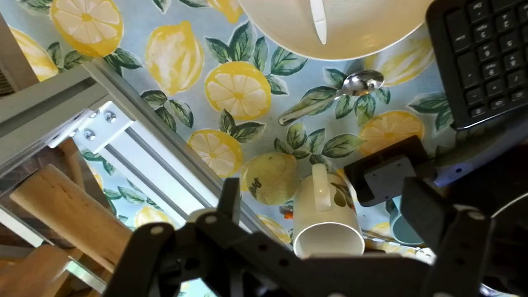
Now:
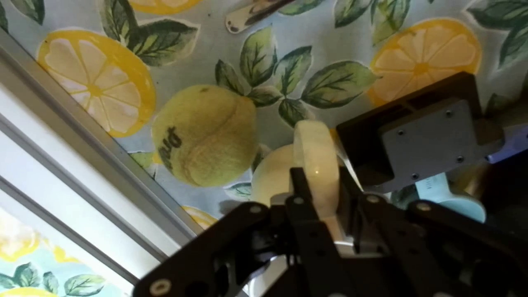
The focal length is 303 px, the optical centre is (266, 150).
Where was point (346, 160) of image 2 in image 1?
[350, 186]
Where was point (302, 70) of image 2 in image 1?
[321, 140]
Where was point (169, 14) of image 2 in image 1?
[251, 119]
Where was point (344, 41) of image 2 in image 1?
[342, 125]
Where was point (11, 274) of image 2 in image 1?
hidden
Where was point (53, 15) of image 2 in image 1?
[197, 123]
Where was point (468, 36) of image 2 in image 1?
[413, 118]
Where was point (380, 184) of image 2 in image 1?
[367, 201]
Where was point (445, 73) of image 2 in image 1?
[404, 136]
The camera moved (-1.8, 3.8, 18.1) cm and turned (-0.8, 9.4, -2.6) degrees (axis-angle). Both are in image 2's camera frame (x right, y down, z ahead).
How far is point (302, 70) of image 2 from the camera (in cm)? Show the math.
Same point in image 1: (321, 140)
Lens distortion: small
With the camera's turn undone = (321, 140) rotated by (0.8, -9.4, 2.6) degrees = (271, 137)
Parallax in y = 137 - 70 = 67 px
Pixels from centre = 137 - 150 = -13 px
Depth = (focal length * move down - pixels from centre * move ahead) / parallax = (303 * 3.8 - (-13) * 18.1) / 67 = (1151.4 - (-235.3)) / 67 = 1386.7 / 67 = 20.7 cm
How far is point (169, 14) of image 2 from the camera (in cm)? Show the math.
Same point in image 1: (251, 119)
Lens distortion: small
With the camera's turn undone = (251, 119) rotated by (0.8, -9.4, 2.6) degrees = (202, 112)
Parallax in y = 112 - 14 = 98 px
Pixels from centre = 112 - 150 = -38 px
Depth = (focal length * move down - pixels from centre * move ahead) / parallax = (303 * 3.8 - (-38) * 18.1) / 98 = (1151.4 - (-687.8)) / 98 = 1839.2 / 98 = 18.8 cm
